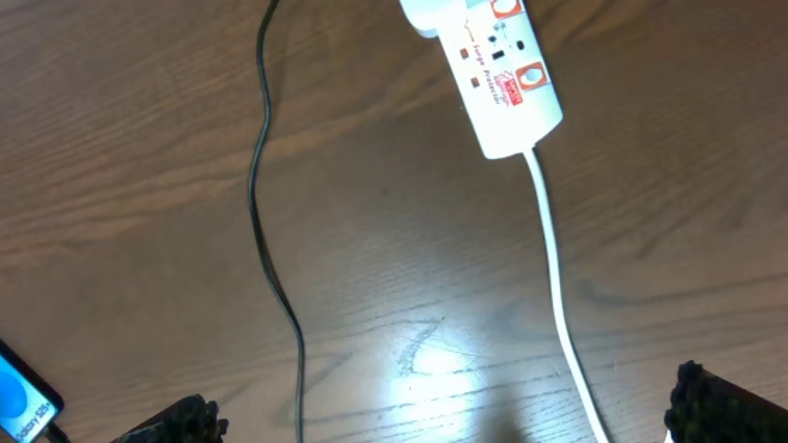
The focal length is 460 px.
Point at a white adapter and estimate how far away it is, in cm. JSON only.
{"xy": [480, 27], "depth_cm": 32.7}
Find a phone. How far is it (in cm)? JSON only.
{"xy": [21, 401], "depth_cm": 47.5}
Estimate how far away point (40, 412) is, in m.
0.475
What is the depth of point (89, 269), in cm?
44.3
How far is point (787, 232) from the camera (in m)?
0.350
